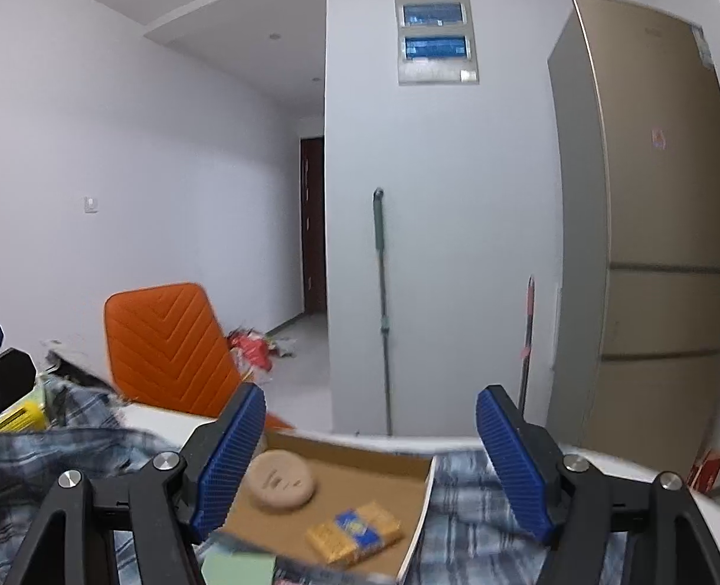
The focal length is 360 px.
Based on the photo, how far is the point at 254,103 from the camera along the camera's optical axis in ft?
10.068

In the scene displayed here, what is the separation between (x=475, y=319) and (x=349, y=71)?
116.0 centimetres

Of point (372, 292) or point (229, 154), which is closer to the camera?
point (372, 292)

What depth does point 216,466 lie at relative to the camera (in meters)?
0.076

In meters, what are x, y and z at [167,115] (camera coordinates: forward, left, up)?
(2.003, 1.310, 1.196)

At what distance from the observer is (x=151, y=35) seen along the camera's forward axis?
1.614 metres

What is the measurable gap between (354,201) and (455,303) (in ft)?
1.871

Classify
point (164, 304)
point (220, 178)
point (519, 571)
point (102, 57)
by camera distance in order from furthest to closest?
point (220, 178)
point (102, 57)
point (164, 304)
point (519, 571)

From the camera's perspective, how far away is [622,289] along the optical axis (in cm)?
77.7

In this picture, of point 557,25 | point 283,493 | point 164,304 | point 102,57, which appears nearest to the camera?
point 283,493

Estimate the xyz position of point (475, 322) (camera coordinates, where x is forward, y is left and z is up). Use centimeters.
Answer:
(138.0, -45.7, -11.7)

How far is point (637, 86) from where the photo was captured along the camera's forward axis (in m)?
0.652

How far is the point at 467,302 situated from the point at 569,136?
747mm

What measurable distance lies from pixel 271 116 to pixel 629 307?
12.011ft

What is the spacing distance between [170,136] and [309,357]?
6.814ft

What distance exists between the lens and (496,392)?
0.108 metres

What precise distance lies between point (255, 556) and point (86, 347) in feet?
6.089

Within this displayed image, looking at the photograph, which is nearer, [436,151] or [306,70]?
[436,151]

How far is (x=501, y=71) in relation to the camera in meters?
1.183

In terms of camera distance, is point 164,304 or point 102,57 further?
point 102,57

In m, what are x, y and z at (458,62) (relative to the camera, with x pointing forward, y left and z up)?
(1.219, -0.394, 0.935)

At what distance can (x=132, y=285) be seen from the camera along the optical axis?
186.2 centimetres

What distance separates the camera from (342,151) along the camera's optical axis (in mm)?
1405
